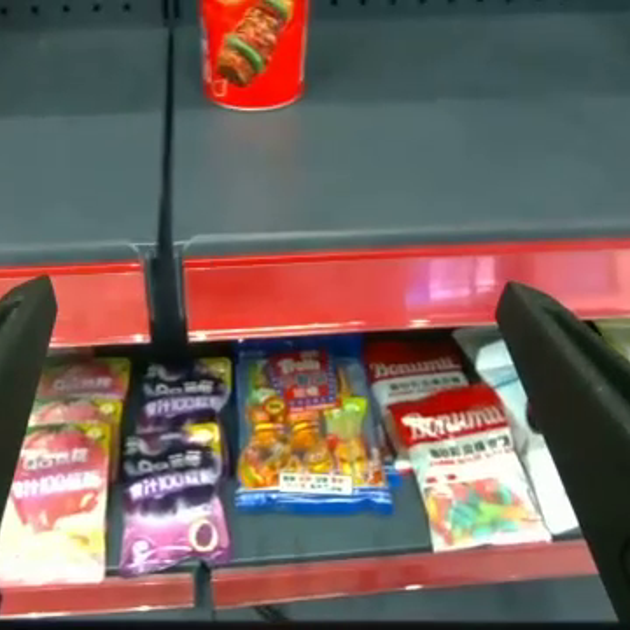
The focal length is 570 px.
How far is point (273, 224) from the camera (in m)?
0.278
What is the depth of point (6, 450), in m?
0.096
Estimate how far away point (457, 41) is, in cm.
43.8
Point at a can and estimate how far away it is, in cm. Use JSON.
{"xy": [251, 28], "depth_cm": 33.1}
